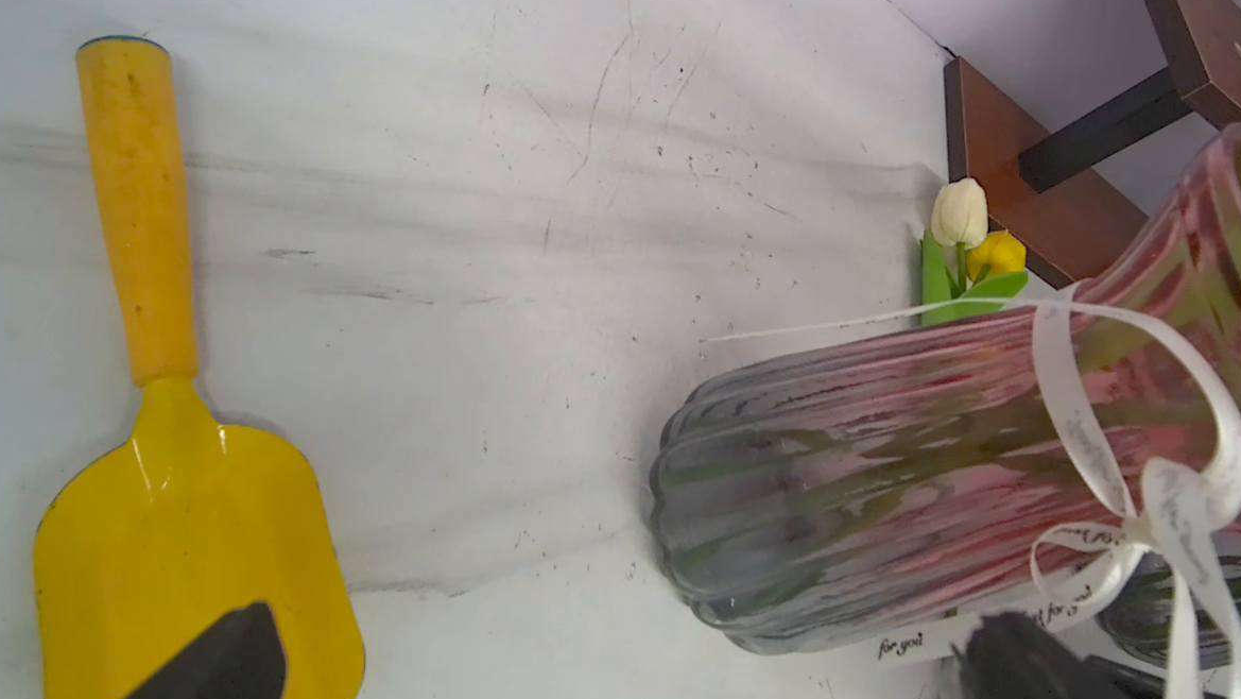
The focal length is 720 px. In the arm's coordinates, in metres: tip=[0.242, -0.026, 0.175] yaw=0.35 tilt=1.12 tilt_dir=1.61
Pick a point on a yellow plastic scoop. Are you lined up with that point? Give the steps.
Yellow plastic scoop: pixel (186, 532)
Going straight down, the gripper lands at: (365, 688)
Offset right in the picture ≈ -0.052 m
Offset up in the picture ≈ 0.035 m
Picture right, in the arm's axes = (cos(yaw), sin(yaw)) = (cos(0.35), sin(0.35)) = (0.939, 0.343)
Picture up, in the arm's axes = (-sin(yaw), cos(yaw)) = (-0.343, 0.939)
Move = offset right × picture right + offset up × picture up = -0.052 × (0.939, 0.343) + 0.035 × (-0.343, 0.939) = (-0.061, 0.015) m
New position = tip + move = (0.242, -0.026) + (-0.061, 0.015) = (0.181, -0.011) m
Distance to move = √((-0.061)² + 0.015²) = 0.063 m
Lined up (within 0.02 m)? 0.063 ≥ 0.02, so no
